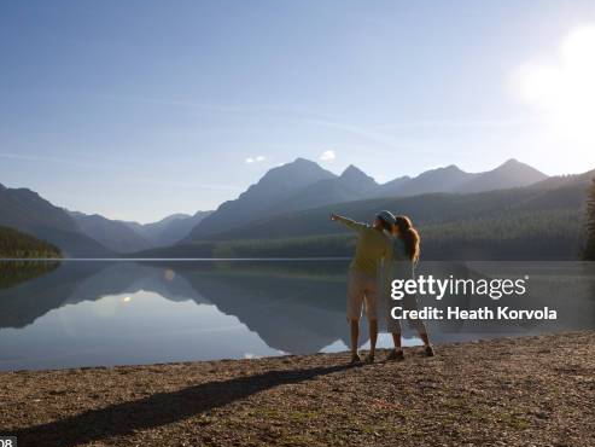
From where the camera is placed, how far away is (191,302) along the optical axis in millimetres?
40414

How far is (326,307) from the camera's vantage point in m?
34.9

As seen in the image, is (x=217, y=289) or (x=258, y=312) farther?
(x=217, y=289)

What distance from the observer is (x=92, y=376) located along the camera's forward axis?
13005 mm

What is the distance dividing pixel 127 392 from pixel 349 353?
7.20 m

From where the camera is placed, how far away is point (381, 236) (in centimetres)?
1332

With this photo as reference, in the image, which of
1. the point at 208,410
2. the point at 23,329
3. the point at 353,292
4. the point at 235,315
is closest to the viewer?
the point at 208,410

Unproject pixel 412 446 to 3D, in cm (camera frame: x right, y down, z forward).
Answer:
(160, 310, 720)

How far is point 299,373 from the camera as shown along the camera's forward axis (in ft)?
40.8

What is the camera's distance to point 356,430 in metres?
7.84

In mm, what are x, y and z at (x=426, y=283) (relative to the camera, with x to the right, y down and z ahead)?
(13909, 6441, 55408)

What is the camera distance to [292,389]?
1052 centimetres

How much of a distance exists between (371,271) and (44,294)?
40.2 metres

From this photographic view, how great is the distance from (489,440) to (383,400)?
2.44 m

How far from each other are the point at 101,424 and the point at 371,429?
4.28 meters

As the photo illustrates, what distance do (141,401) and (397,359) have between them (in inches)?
274

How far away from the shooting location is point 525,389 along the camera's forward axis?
9.86 meters

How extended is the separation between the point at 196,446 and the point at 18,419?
11.8 ft

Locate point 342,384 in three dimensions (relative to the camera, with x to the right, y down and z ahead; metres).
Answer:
(0.94, 3.37, 10.84)

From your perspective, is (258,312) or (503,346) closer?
(503,346)

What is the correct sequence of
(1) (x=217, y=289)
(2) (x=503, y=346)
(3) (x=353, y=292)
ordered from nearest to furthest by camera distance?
(3) (x=353, y=292) < (2) (x=503, y=346) < (1) (x=217, y=289)

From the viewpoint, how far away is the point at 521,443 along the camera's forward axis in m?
7.14

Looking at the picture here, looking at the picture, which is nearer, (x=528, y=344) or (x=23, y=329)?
(x=528, y=344)
